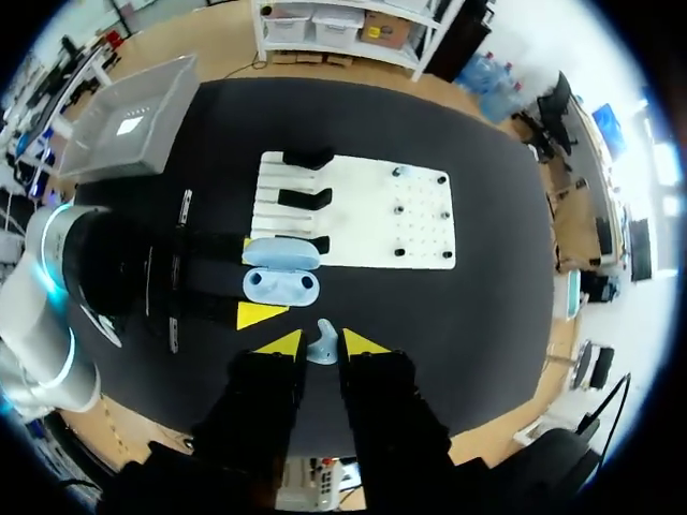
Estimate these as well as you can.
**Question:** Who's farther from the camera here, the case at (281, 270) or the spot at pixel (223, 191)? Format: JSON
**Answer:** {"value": "spot at pixel (223, 191)"}

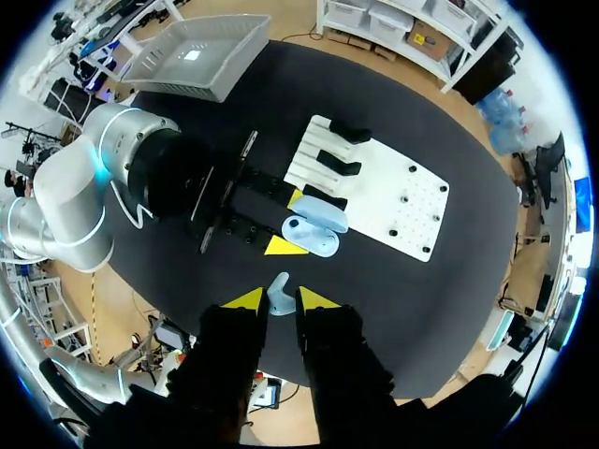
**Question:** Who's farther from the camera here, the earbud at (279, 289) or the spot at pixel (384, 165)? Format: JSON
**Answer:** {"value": "spot at pixel (384, 165)"}

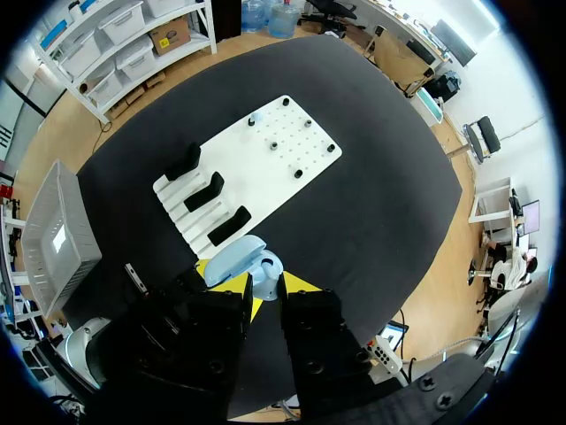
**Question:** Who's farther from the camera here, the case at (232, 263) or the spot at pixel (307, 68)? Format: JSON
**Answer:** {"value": "spot at pixel (307, 68)"}

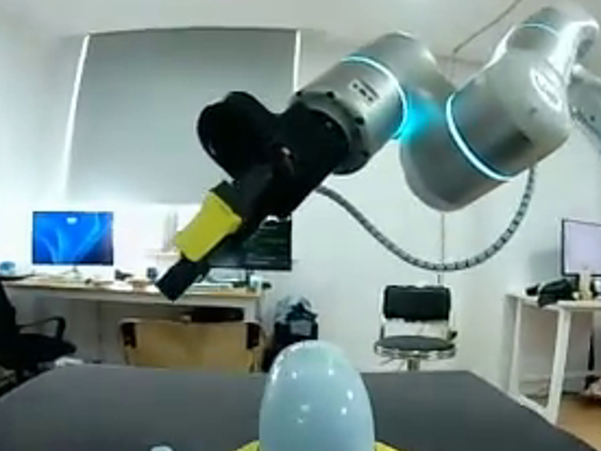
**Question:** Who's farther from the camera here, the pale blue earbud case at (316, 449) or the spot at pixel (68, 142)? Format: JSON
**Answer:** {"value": "spot at pixel (68, 142)"}

